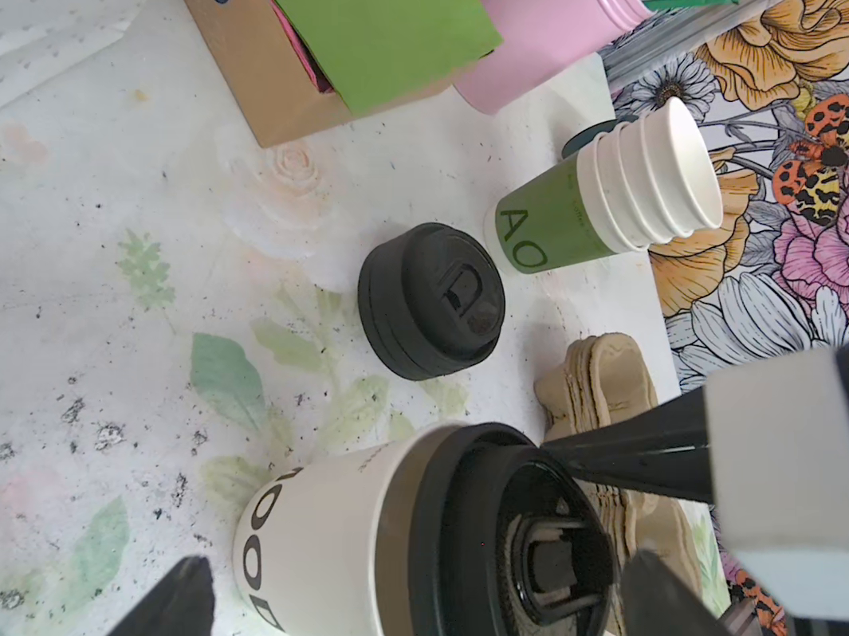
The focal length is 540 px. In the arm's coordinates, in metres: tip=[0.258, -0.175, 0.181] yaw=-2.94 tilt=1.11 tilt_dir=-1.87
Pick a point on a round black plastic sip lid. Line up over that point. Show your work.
Round black plastic sip lid: at (512, 567)
Going straight down, the gripper lands at: (96, 573)
Error right in the picture ≈ 0.073 m
Error up in the picture ≈ 0.002 m
Picture right, in the arm's axes = (cos(yaw), sin(yaw)) = (cos(-2.94), sin(-2.94)) = (-0.980, -0.200)
Picture up, in the arm's axes = (-sin(yaw), cos(yaw)) = (0.200, -0.980)
Move = error right × picture right + error up × picture up = 0.073 × (-0.980, -0.200) + 0.002 × (0.200, -0.980) = (-0.071, -0.017) m
Goal = tip + move = (0.258, -0.175) + (-0.071, -0.017) = (0.187, -0.192) m
Length of the move = √((-0.071)² + (-0.017)²) = 0.073 m
Already lined up (within 0.02 m)? 0.073 ≥ 0.02, so no
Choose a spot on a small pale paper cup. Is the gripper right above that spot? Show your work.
Small pale paper cup: at (320, 550)
Going straight down, the gripper lands at: (96, 573)
Error right in the picture ≈ 0.045 m
Error up in the picture ≈ 0.007 m
Picture right, in the arm's axes = (cos(yaw), sin(yaw)) = (cos(-2.94), sin(-2.94)) = (-0.980, -0.200)
Picture up, in the arm's axes = (-sin(yaw), cos(yaw)) = (0.200, -0.980)
Move = error right × picture right + error up × picture up = 0.045 × (-0.980, -0.200) + 0.007 × (0.200, -0.980) = (-0.043, -0.016) m
Goal = tip + move = (0.258, -0.175) + (-0.043, -0.016) = (0.215, -0.191) m
Length of the move = √((-0.043)² + (-0.016)²) = 0.046 m
Lined up (within 0.02 m)? 0.046 ≥ 0.02, so no
